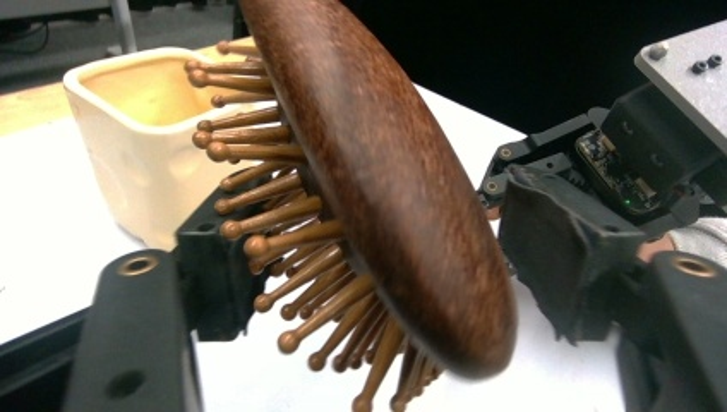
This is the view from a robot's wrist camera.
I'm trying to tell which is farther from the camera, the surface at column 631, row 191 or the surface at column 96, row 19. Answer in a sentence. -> The surface at column 96, row 19 lies farther out.
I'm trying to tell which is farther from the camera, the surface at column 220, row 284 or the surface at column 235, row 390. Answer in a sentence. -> The surface at column 235, row 390 lies farther out.
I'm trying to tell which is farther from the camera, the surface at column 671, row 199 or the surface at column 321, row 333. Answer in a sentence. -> The surface at column 321, row 333 lies farther out.
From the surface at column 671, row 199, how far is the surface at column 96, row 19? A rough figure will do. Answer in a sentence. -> It comes to 2.40m.
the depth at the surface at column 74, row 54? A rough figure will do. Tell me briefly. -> Estimated at 1.58m.
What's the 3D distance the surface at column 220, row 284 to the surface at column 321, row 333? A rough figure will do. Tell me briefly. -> Around 0.17m, point to point.
